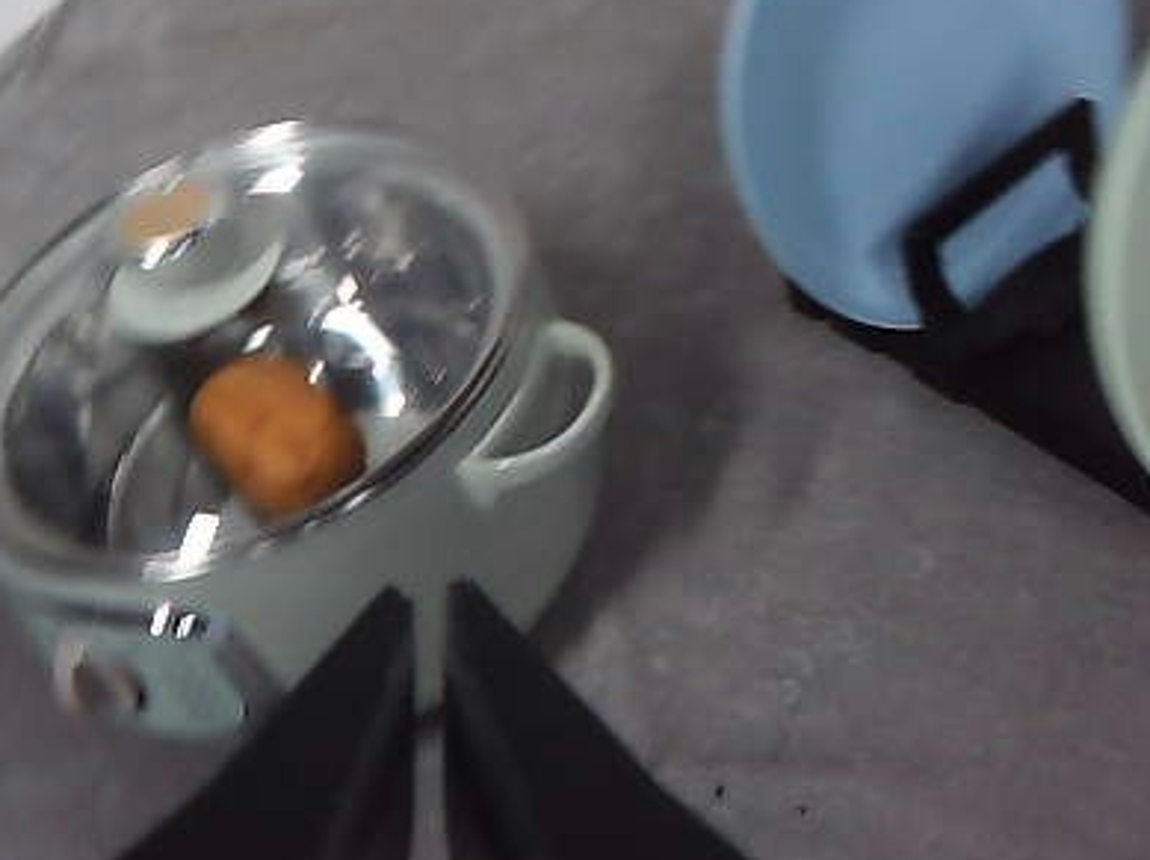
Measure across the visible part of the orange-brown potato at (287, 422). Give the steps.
Real span ≈ 5.4 cm
Opposite edges: (224, 477), (325, 390)
Span in pixels = √((325 − 224)² + (477 − 390)²) = 133 px
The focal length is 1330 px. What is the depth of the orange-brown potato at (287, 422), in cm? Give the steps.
Distance = focal length × real span ÷ span in pixels = 1330 × 5.4 ÷ 133 = 54.0 cm
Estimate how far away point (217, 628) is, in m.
0.45
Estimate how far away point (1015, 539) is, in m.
0.50
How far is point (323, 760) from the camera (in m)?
0.08
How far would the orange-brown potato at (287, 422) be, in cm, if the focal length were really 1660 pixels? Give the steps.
Distance = focal length × real span ÷ span in pixels = 1660 × 5.4 ÷ 133 = 67.4 cm
